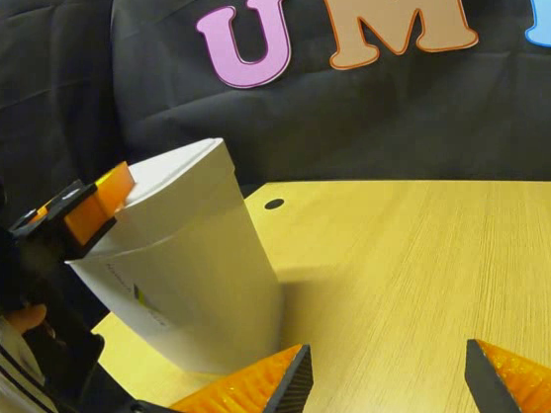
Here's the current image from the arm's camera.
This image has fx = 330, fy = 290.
less depth (the surface at (383,149) vs the surface at (366,20)): The surface at (366,20)
the surface at (109,334) distance to camera: 21 in
closer to viewer the surface at (521,397) vs the surface at (445,17): The surface at (521,397)
